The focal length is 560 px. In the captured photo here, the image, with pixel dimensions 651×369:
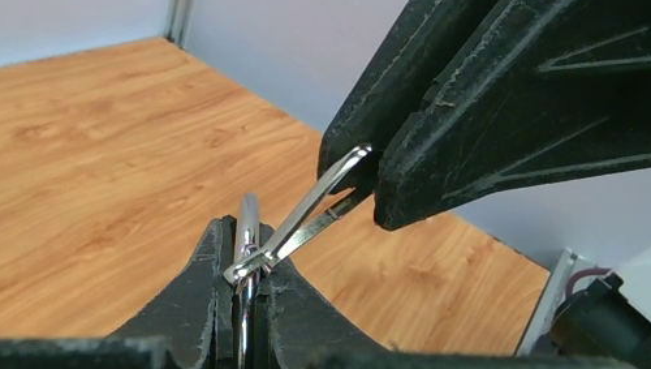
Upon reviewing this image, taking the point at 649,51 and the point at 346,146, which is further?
the point at 649,51

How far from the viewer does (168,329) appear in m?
0.078

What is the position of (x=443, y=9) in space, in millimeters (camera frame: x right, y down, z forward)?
(21, -32, 106)

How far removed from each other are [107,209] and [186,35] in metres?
0.537

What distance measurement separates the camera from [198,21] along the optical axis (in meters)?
0.979

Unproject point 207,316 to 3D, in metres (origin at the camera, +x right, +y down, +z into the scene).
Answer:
(-0.018, 0.020, 0.083)

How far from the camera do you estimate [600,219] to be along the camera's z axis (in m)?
0.777

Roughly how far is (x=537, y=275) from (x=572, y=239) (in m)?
0.103

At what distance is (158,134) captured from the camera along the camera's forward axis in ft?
2.296

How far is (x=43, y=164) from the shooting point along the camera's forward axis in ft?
1.899

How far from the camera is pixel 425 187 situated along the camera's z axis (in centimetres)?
10.1

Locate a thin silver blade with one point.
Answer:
(309, 202)

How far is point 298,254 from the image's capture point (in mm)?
611

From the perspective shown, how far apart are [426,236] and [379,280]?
0.125m

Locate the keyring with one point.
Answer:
(248, 221)

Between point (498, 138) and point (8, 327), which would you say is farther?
point (8, 327)

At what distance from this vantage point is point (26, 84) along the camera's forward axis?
2.273ft

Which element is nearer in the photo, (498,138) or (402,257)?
(498,138)
